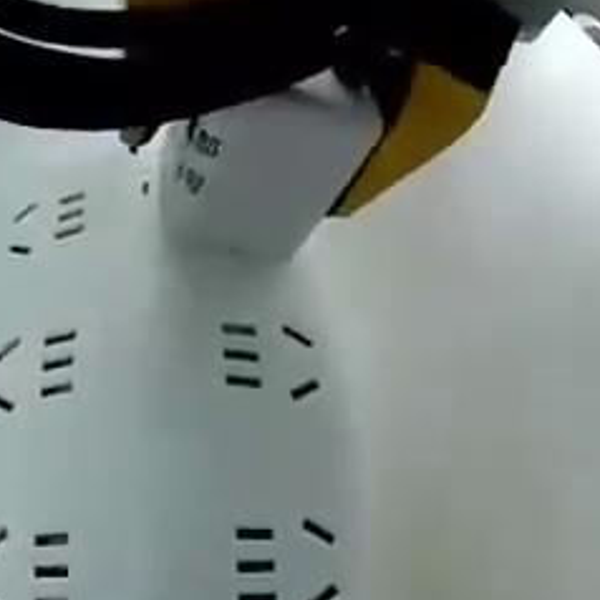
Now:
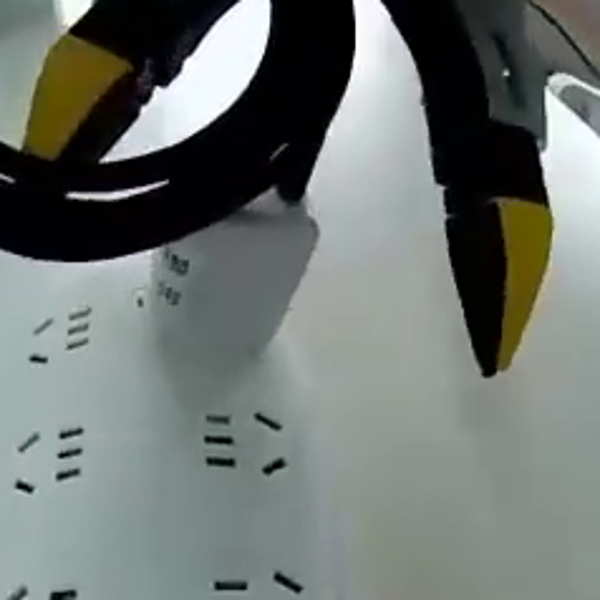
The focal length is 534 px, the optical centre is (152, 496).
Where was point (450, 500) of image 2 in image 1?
[481, 440]
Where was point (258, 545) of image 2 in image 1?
[284, 485]
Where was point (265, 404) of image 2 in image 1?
[294, 316]
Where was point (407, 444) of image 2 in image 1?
[438, 373]
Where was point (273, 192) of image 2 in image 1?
[331, 75]
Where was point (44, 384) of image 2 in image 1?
[26, 279]
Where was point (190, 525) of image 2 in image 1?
[206, 457]
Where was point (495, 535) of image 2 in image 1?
[525, 484]
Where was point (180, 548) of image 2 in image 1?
[194, 485]
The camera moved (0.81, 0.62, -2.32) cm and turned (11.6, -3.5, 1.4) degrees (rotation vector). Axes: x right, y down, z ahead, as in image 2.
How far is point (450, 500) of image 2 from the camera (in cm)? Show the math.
In image 1: (481, 440)
Lens distortion: too large to triangulate
Estimated depth ≈ 14.8 cm
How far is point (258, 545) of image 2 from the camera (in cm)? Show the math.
In image 1: (284, 485)
Lens distortion: small
Corrected for the turn = (284, 485) rotated by (-11.6, 3.5, -1.4) degrees = (323, 591)
Shift in x = 323 − 258 = 65 px
Pixels from centre = 323 − 152 = 171 px
Depth = (focal length × move right − pixels from centre × move ahead) / shift = (534 × 0.81 − 171 × (-2.32)) / 65 = (432.54 − (-396.72)) / 65 = 829.26 / 65 = 12.8 cm
